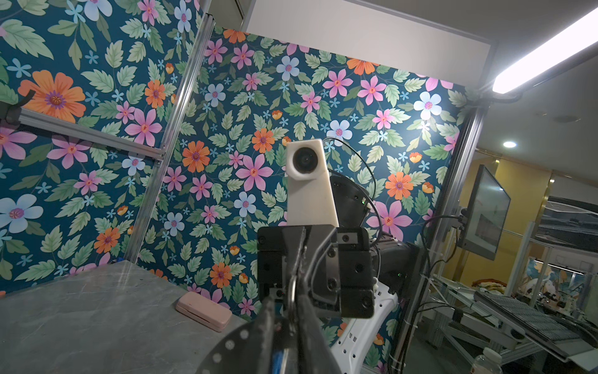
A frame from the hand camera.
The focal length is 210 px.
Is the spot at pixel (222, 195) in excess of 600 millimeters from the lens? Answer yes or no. Yes
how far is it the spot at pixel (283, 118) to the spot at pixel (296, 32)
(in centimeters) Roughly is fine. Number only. 38
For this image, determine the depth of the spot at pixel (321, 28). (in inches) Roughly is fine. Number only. 34
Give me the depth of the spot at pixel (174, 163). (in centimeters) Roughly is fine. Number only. 84
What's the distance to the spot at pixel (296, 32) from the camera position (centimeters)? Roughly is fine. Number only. 86
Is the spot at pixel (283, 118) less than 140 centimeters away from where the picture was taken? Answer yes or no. Yes
